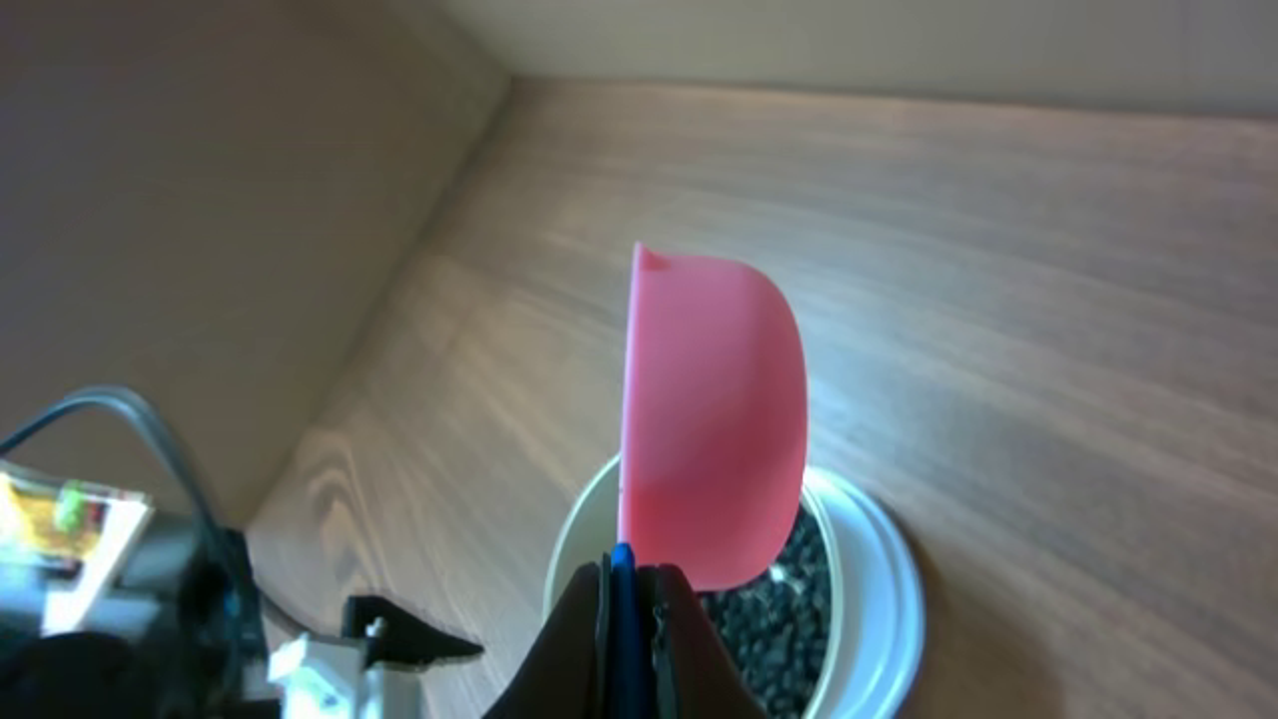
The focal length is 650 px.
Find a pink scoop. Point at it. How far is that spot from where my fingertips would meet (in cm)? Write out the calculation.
Where the fingertips would meet: pixel (630, 596), depth: about 9.5 cm
Pink scoop: pixel (715, 380), depth: about 12.0 cm
Ahead = object depth - fingertip depth = 12.0 - 9.5 = 2.5 cm
Right of the fingertips: about 1.6 cm
Down from the fingertips: about -3.1 cm
Straight-line distance = sqrt(ahead^2 + right^2 + down^2) = sqrt(2.5^2 + 1.6^2 + (-3.1)^2) = 4.3 cm
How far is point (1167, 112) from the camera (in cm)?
33.4
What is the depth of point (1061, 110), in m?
0.372
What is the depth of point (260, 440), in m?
0.912
